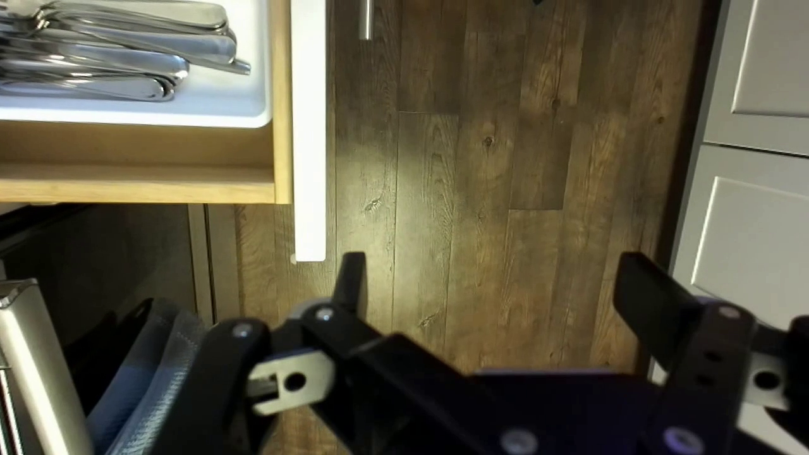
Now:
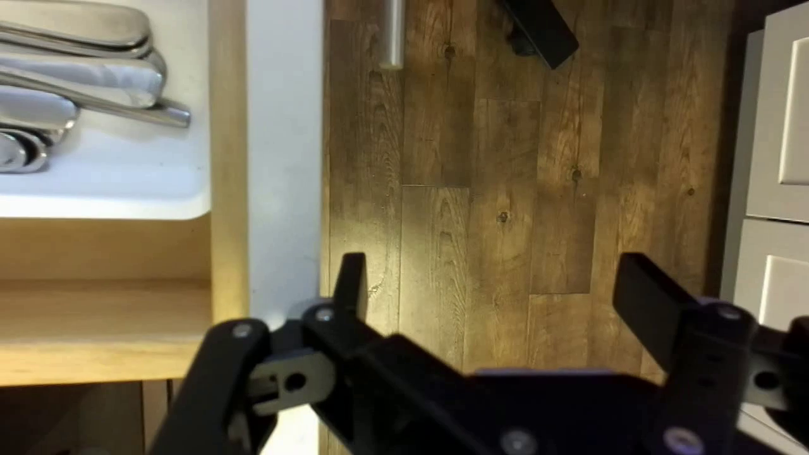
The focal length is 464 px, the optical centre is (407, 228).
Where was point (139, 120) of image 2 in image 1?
[222, 70]
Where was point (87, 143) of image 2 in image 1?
[194, 84]
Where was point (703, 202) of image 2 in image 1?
[671, 129]
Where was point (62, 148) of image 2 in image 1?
[180, 87]
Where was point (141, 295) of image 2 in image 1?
[230, 170]
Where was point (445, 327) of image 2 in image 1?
[434, 235]
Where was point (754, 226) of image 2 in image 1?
[709, 151]
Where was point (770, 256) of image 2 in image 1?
[717, 178]
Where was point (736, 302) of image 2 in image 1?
[687, 218]
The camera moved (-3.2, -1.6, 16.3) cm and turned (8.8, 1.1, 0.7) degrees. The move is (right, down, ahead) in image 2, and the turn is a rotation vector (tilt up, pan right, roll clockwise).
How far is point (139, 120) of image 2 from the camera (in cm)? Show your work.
Match in image 1: (222, 70)
Lens distortion: small
Without the rotation = (222, 70) rotated by (-8.8, -1.1, -0.7) degrees = (218, 147)
Parallax in x = 218 − 139 = 79 px
Pixels from centre = 218 − 407 = -189 px
Depth = (focal length × move right − pixels from centre × move ahead) ÷ parallax = (464 × (-3.2) − (-189) × 16.3) ÷ 79 = (-1484.8 − (-3080.7)) ÷ 79 = 1595.9 ÷ 79 = 20.2 cm
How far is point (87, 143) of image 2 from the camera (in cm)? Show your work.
Match in image 1: (194, 84)
Lens distortion: small
Without the rotation = (194, 84) rotated by (-8.8, -1.1, -0.7) degrees = (189, 161)
Parallax in x = 189 − 87 = 102 px
Pixels from centre = 189 − 407 = -218 px
Depth = (focal length × move right − pixels from centre × move ahead) ÷ parallax = (464 × (-3.2) − (-218) × 16.3) ÷ 102 = (-1484.8 − (-3553.4)) ÷ 102 = 2068.6 ÷ 102 = 20.3 cm
